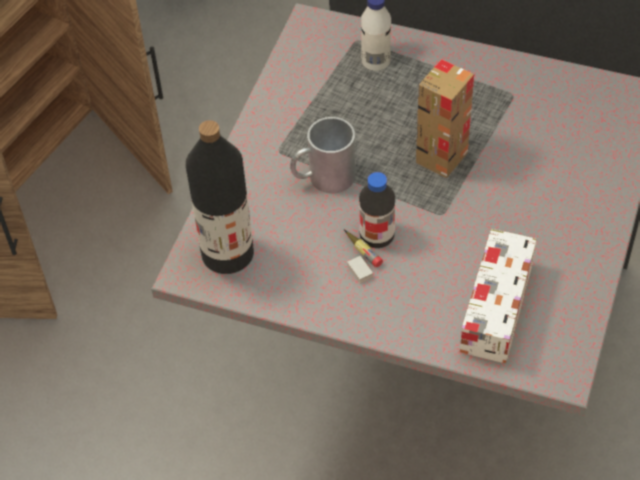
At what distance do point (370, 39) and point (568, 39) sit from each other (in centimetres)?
51.5

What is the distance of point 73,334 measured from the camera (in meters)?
3.143

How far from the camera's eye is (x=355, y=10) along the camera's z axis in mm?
2826

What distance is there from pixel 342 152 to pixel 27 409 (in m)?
1.210

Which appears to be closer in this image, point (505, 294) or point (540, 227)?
point (505, 294)

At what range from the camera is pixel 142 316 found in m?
3.167

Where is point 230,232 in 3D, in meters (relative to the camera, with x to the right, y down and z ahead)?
(-0.141, -0.012, 2.095)

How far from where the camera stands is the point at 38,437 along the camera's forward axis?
2.981 meters

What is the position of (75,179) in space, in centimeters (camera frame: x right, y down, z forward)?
(-63.1, -15.6, 342.9)

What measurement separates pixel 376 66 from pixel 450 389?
900 millimetres

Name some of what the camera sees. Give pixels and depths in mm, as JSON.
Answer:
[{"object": "box", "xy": [444, 117], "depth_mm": 2171}]

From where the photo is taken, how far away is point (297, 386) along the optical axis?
3.038 m

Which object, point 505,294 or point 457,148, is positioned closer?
point 505,294

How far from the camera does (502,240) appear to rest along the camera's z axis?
6.948 feet

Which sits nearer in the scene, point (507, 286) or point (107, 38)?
point (507, 286)

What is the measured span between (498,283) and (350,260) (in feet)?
0.831

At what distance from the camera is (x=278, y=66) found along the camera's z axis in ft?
8.075

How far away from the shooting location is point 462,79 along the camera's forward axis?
7.066ft
